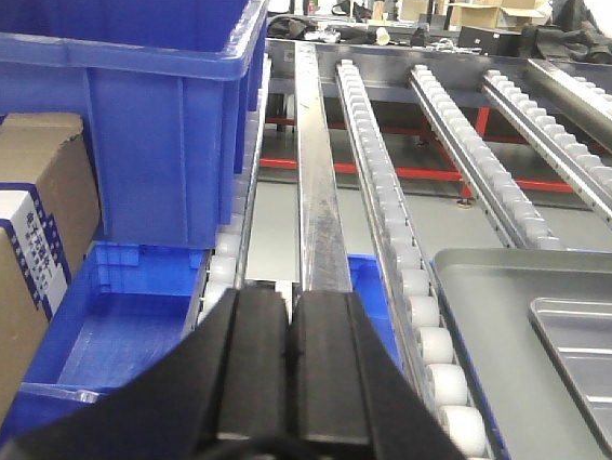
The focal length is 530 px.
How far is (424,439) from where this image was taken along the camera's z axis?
0.072m

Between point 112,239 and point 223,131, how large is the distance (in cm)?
14.1

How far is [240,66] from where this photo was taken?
355mm

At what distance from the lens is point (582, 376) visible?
387 mm

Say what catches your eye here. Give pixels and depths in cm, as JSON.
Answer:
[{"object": "cardboard carton", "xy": [0, 280], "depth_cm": 27.6}, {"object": "steel side rail", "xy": [323, 193], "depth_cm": 58.6}]

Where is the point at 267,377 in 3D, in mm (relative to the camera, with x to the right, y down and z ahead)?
(-6, 24, 88)

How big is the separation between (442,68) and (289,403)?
106.3 centimetres

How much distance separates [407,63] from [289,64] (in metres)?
0.231

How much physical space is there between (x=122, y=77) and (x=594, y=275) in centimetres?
43.1

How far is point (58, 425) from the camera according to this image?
0.211ft

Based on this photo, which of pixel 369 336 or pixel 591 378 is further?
pixel 591 378

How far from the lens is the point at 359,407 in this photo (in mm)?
80

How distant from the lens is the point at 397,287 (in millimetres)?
458

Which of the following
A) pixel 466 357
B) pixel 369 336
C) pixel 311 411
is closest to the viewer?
pixel 311 411

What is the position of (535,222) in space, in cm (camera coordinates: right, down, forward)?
(22.3, -0.8, 53.3)

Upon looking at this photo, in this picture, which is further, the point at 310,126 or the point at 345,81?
the point at 345,81

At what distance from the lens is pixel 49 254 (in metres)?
0.345

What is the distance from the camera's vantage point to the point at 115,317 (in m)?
1.180
